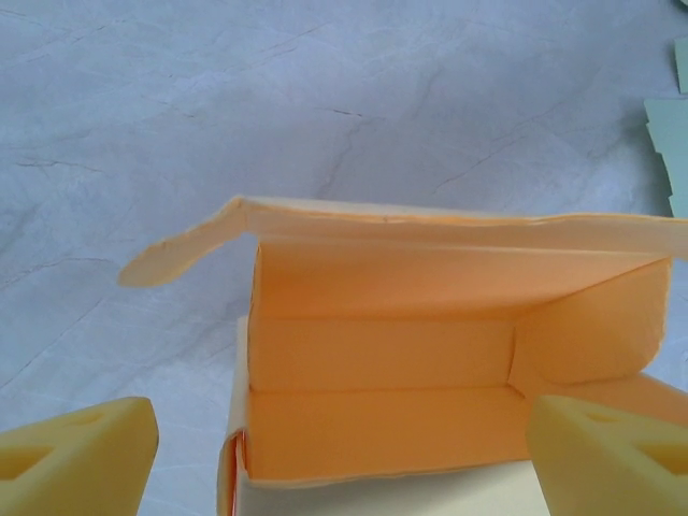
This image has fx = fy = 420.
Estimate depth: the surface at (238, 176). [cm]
approx. 24.9 centimetres
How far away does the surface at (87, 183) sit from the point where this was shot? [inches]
approx. 9.7 inches
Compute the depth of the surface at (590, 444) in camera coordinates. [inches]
approx. 2.8 inches
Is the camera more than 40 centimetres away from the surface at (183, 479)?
no
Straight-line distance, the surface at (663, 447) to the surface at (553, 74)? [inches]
approx. 10.1 inches
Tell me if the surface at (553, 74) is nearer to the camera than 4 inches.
no
